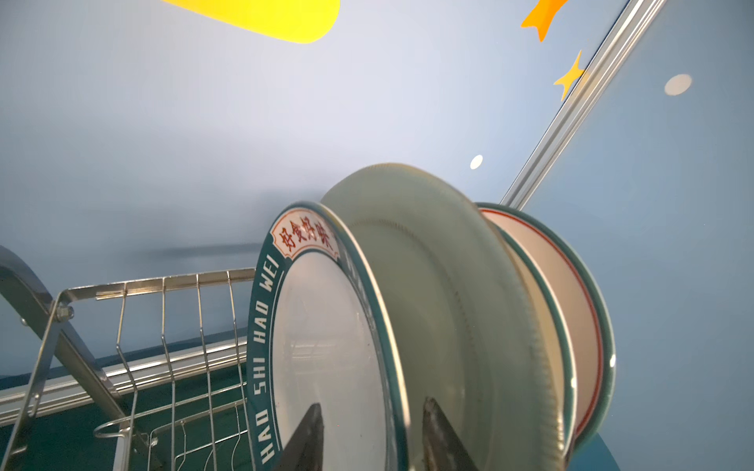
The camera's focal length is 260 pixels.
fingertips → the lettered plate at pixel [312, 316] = 0.08 meters
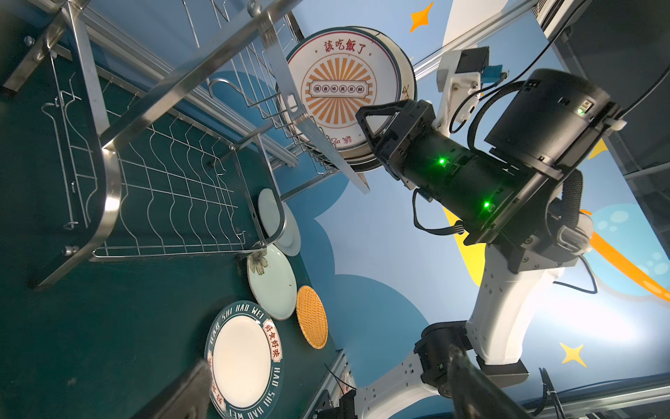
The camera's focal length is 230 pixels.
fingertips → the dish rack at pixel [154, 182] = 0.45 meters
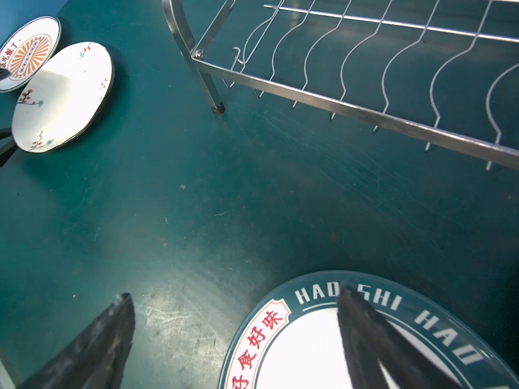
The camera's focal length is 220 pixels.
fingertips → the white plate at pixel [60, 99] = 0.44 meters
